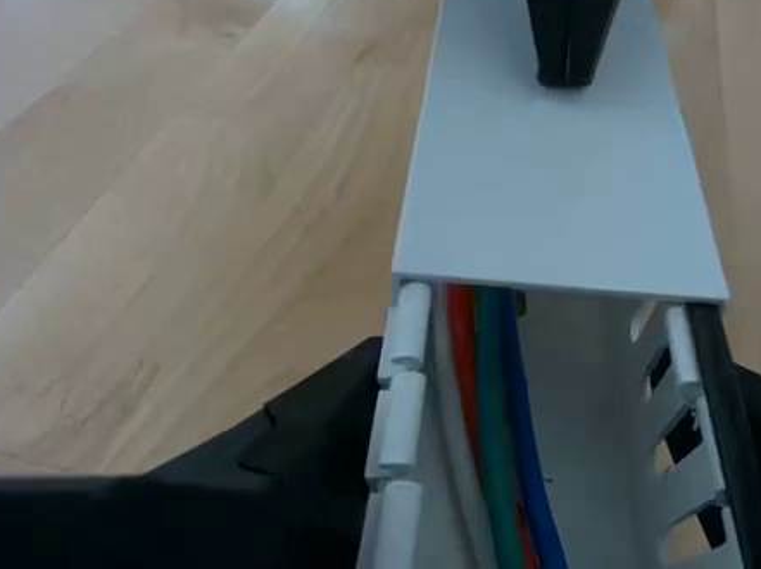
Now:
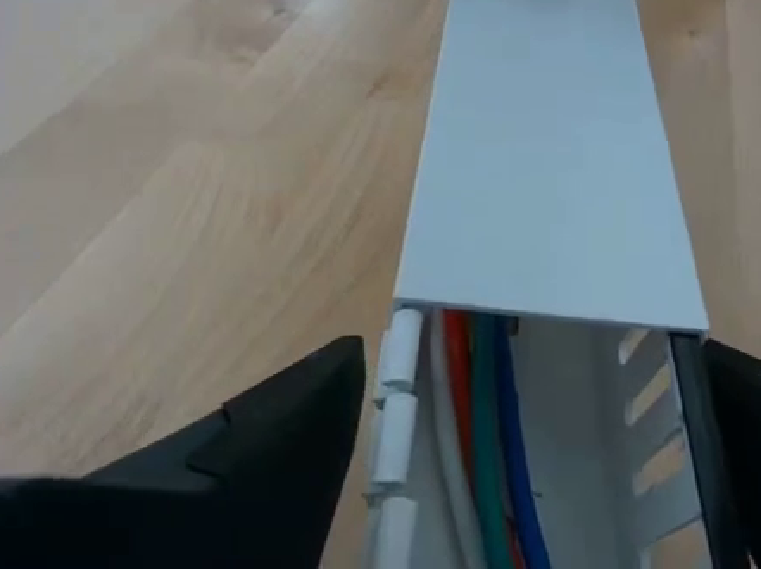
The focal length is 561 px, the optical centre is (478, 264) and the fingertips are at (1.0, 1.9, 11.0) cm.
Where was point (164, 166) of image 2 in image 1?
[153, 142]
